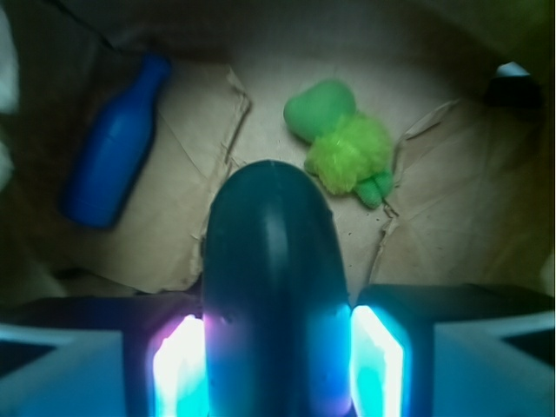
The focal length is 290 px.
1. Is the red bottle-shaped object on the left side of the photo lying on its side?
Yes, but it is blue, not red.
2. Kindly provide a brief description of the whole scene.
The photo looks down onto creased brown paper or cardboard, on which a blue bottle-shaped object and a fuzzy green object rest. In the foreground, a dark teal object with a rounded end appears between two gripper fingers. Bright pink and cyan glows are visible on either side of it.
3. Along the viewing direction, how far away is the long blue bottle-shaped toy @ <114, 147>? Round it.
16cm
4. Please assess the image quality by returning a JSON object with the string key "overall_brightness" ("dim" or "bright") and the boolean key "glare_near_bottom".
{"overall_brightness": "dim", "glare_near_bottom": true}
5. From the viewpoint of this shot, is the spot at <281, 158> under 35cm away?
yep
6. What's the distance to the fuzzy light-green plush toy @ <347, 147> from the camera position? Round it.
14cm
